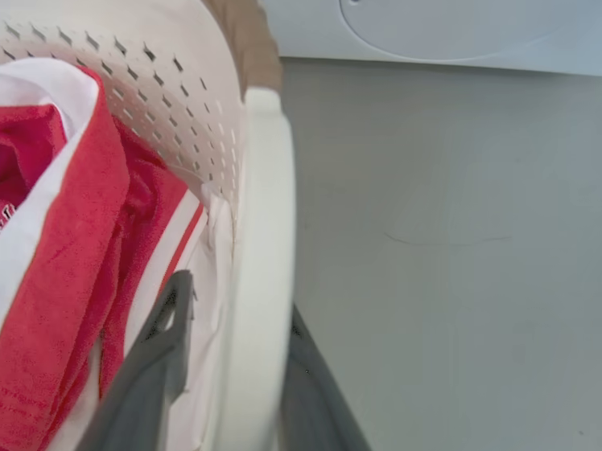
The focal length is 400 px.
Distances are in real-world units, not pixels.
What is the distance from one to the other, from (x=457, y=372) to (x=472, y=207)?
4.20 inches

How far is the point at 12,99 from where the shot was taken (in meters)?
0.144

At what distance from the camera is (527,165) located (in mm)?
293

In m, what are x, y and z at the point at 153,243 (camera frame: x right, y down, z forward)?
(-0.060, 0.008, 0.155)

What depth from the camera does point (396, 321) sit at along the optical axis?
0.916 feet

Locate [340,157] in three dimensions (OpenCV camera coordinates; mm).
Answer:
(27, -47, 286)

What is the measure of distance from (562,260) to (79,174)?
0.955 feet

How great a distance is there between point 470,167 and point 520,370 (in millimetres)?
131

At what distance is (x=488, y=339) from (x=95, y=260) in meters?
0.246

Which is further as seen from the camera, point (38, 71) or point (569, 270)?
point (569, 270)

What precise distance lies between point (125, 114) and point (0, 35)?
2.45 inches

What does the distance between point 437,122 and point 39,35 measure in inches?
9.81

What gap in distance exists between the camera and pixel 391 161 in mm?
290

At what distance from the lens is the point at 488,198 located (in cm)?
29.0

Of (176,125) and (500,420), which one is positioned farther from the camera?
(500,420)

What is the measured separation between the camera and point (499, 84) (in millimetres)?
297

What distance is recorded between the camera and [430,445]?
0.891ft

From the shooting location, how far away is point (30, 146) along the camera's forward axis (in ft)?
0.492

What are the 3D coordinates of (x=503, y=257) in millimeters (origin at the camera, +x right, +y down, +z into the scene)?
(127, 20, 286)

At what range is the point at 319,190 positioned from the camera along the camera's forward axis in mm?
282
